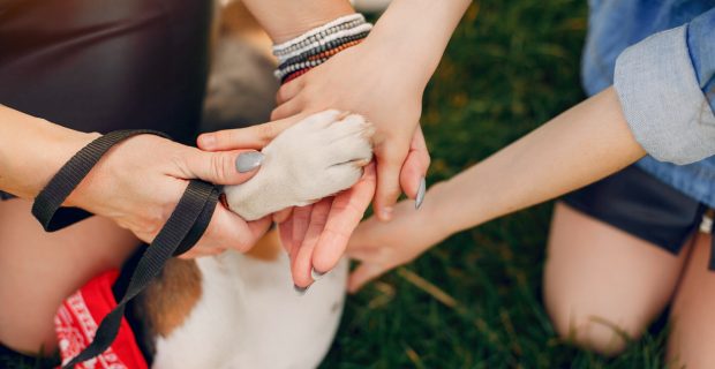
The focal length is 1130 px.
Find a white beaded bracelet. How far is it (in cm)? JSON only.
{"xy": [326, 40], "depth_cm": 72.0}
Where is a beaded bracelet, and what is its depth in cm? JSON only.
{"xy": [318, 45], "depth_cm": 72.2}
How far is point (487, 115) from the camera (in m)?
0.99
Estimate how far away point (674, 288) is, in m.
0.82
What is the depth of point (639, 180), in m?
0.79
